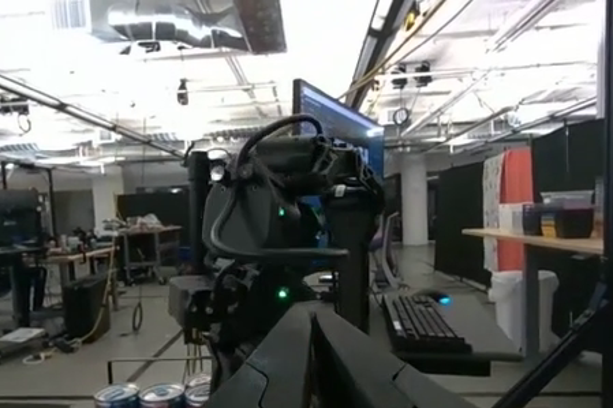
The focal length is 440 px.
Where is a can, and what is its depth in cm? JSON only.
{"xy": [118, 404], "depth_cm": 49.9}
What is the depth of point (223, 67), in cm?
506.2
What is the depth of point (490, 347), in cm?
93.3
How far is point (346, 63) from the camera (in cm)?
445.4
